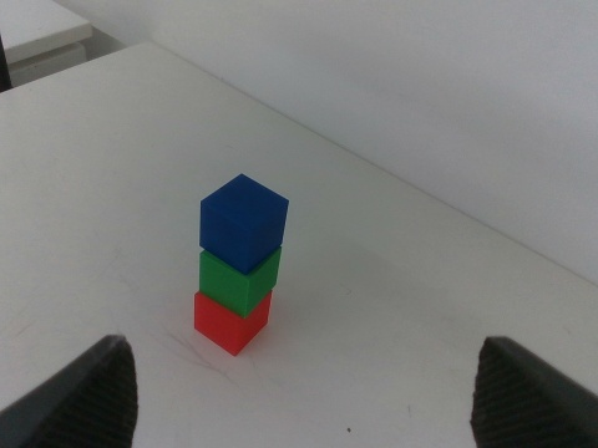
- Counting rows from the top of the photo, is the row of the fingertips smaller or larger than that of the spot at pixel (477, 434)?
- Smaller.
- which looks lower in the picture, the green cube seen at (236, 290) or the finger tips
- The finger tips.
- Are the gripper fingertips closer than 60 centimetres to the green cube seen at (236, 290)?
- Yes.
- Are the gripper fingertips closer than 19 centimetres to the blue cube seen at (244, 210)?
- No.
